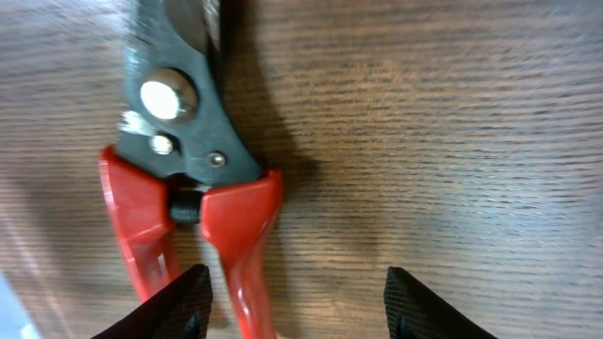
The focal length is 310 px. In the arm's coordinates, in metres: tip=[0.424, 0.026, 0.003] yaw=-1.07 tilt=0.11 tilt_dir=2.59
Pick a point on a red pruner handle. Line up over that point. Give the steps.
Red pruner handle: pixel (135, 191)
Going straight down, the gripper lands at: (302, 249)
Error right in the picture: about -0.046 m
Error up in the picture: about 0.030 m
Picture right, in the arm's axes = (cos(yaw), sin(yaw)) = (cos(-1.07), sin(-1.07)) = (0.480, -0.877)
Picture up, in the arm's axes = (-sin(yaw), cos(yaw)) = (0.877, 0.480)
Move = error right * picture right + error up * picture up = -0.046 * (0.480, -0.877) + 0.030 * (0.877, 0.480) = (0.004, 0.055) m
Target = tip + move = (0.424, 0.026) + (0.004, 0.055) = (0.428, 0.081) m
Distance to move = sqrt(0.004^2 + 0.055^2) = 0.055 m
Lined up to begin with (within 0.02 m)? 0.055 >= 0.02, so no
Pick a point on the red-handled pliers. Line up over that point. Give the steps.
Red-handled pliers: pixel (183, 175)
Going straight down, the gripper lands at: (302, 249)
Error right in the picture: about -0.034 m
Error up in the picture: about 0.032 m
Picture right, in the arm's axes = (cos(yaw), sin(yaw)) = (cos(-1.07), sin(-1.07)) = (0.480, -0.877)
Picture up, in the arm's axes = (-sin(yaw), cos(yaw)) = (0.877, 0.480)
Move = error right * picture right + error up * picture up = -0.034 * (0.480, -0.877) + 0.032 * (0.877, 0.480) = (0.012, 0.045) m
Target = tip + move = (0.424, 0.026) + (0.012, 0.045) = (0.436, 0.071) m
Distance to move = sqrt(0.012^2 + 0.045^2) = 0.047 m
Lined up to begin with (within 0.02 m)? 0.047 >= 0.02, so no
